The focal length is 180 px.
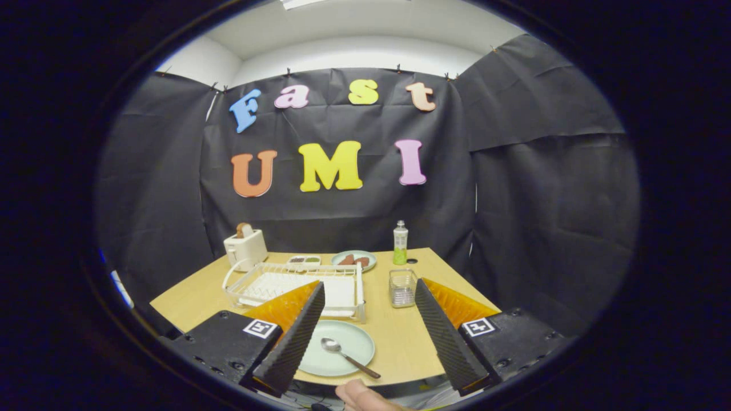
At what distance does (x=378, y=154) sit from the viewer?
3.200ft

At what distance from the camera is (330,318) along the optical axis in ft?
1.270

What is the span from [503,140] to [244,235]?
4.459 feet

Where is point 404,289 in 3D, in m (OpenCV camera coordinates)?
(0.089, 0.242, 0.443)

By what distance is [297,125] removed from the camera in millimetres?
896

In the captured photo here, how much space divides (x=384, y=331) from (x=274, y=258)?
0.692 meters

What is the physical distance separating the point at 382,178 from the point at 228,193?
94.8cm

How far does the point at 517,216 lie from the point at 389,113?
96.8 centimetres

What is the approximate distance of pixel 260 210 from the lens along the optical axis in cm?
92.1

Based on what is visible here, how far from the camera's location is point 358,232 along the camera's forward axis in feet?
3.280

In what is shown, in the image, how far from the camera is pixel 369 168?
978 millimetres

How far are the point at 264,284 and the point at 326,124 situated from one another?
0.961m

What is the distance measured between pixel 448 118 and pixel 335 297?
4.170 feet

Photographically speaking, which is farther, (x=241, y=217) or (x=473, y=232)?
(x=473, y=232)

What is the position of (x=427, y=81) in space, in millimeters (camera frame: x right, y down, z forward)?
(406, -1056, 944)

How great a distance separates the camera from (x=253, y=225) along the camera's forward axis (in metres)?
0.922

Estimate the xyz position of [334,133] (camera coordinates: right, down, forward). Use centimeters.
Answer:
(-20.4, -49.6, 93.3)

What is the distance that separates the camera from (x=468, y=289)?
0.452 meters

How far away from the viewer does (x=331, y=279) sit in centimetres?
60.4
